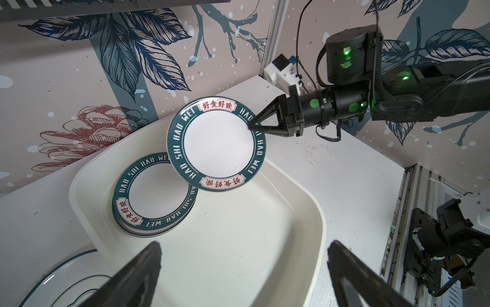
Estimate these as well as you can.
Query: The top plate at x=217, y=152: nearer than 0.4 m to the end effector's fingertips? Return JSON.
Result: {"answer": true}
